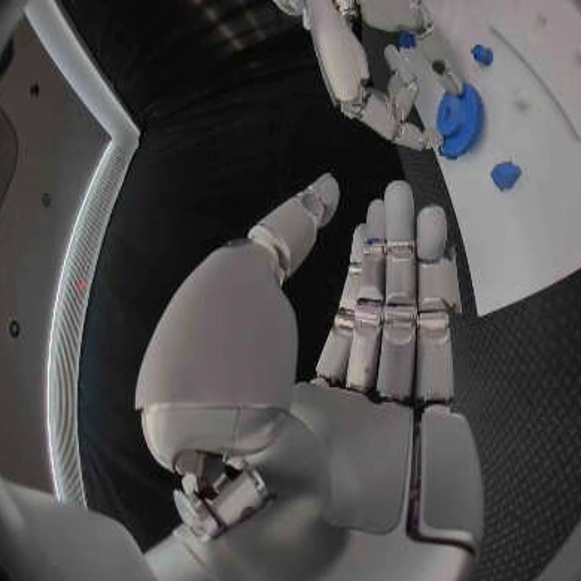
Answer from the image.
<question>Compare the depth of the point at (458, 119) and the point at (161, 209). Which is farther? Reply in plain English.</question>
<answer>It's the point at (161, 209).</answer>
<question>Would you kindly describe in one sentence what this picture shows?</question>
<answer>A pale robotic hand with its fingers extended fills the foreground, while another robotic hand reaches toward blue objects on a white surface at the upper right.</answer>
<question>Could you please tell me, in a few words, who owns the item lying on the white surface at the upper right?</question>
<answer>Can't tell from the photo.</answer>
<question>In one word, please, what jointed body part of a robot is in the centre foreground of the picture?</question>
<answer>Hand</answer>
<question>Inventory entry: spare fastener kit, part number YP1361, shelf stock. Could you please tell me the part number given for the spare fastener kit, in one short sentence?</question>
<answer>The part number is YP1361.</answer>
